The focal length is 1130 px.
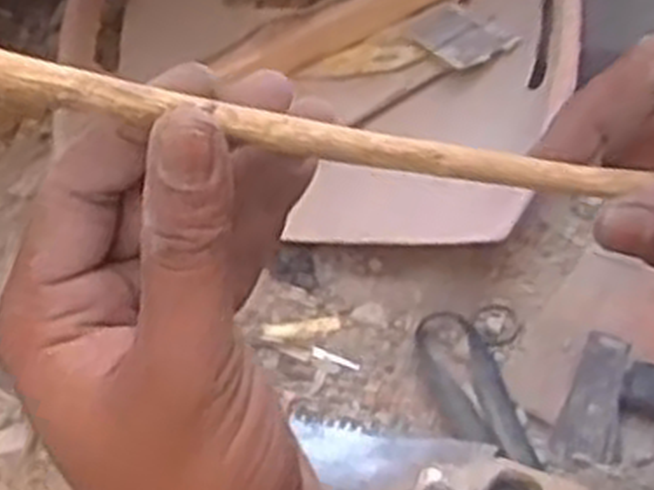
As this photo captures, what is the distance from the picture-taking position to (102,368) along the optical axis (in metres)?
0.273

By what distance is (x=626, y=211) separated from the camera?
295mm

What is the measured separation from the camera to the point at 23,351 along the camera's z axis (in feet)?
0.907

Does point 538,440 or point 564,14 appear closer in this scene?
point 538,440

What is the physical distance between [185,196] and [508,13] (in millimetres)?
787

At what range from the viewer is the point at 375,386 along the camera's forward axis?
0.851 metres

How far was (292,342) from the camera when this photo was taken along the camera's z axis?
87.3 centimetres

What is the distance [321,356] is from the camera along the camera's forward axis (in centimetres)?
86.3

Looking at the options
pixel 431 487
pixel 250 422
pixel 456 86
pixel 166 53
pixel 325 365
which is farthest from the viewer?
pixel 166 53

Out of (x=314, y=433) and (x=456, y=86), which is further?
(x=456, y=86)

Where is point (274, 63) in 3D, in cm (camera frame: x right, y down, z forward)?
(-4.5, -15.5, 97.2)

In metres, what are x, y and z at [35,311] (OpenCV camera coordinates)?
(-0.071, 0.016, 0.278)

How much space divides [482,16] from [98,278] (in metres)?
0.779

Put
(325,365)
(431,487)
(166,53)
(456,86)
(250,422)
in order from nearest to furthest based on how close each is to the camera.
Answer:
(250,422) → (431,487) → (325,365) → (456,86) → (166,53)

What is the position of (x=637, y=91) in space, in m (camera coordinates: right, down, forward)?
(0.079, -0.039, 0.288)

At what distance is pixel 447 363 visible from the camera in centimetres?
87.5

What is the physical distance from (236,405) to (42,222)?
6.5 centimetres

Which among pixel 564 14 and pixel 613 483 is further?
pixel 564 14

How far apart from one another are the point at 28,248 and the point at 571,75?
2.192 feet

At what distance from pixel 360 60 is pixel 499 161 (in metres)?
0.748

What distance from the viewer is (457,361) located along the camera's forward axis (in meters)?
0.870

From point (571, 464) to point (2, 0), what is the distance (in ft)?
2.268

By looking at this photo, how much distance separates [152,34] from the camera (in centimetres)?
109.5
